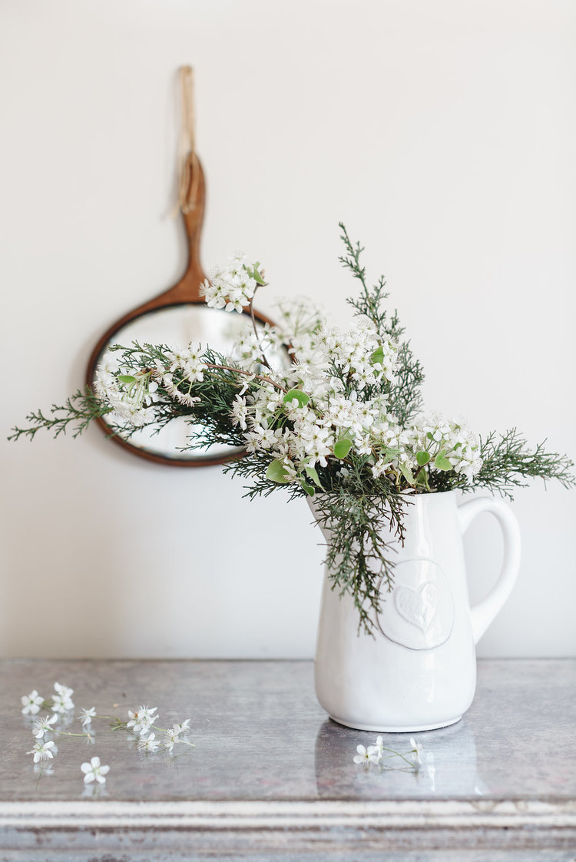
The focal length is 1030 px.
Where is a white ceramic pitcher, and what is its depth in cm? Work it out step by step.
Pixel: (413, 626)
Edges: (358, 727), (485, 498)
Apparent size = √((485 − 358)² + (727 − 498)²) = 262 px
Actual size ≈ 21.9 cm
Depth = focal length × actual size ÷ apparent size = 1030 × 21.9 ÷ 262 = 86.1 cm
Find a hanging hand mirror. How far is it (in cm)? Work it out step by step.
Pixel: (180, 322)
Edges: (166, 463), (190, 70)
Apparent size = √((190 − 166)² + (463 − 70)²) = 394 px
Actual size ≈ 41.5 cm
Depth = focal length × actual size ÷ apparent size = 1030 × 41.5 ÷ 394 = 108.5 cm
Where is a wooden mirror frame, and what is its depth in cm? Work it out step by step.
Pixel: (171, 300)
Edges: (148, 460), (195, 155)
Apparent size = √((195 − 148)² + (460 − 155)²) = 309 px
Actual size ≈ 32.8 cm
Depth = focal length × actual size ÷ apparent size = 1030 × 32.8 ÷ 309 = 109.3 cm
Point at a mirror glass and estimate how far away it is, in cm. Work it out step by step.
Pixel: (182, 336)
Edges: (170, 461), (194, 303)
Apparent size = √((194 − 170)² + (461 − 303)²) = 160 px
Actual size ≈ 16.9 cm
Depth = focal length × actual size ÷ apparent size = 1030 × 16.9 ÷ 160 = 108.8 cm
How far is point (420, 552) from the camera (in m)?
0.857
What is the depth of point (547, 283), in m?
1.101
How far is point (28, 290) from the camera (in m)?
1.115
